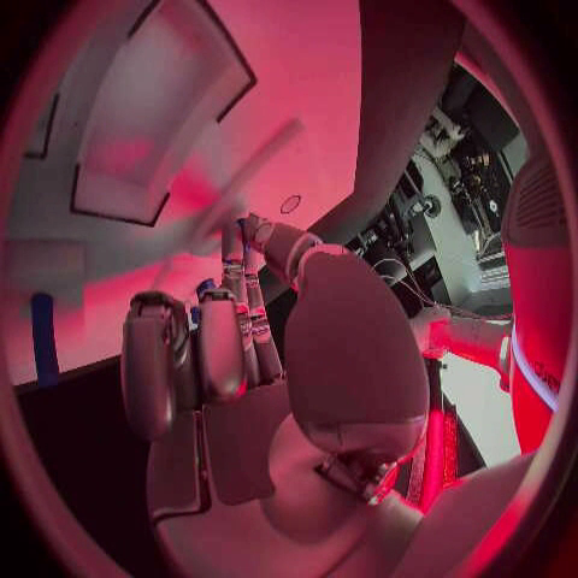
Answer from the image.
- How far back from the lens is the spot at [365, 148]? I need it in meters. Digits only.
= 0.135
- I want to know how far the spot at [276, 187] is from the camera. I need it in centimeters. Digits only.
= 11.9
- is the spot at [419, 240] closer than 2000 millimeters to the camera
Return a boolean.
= true
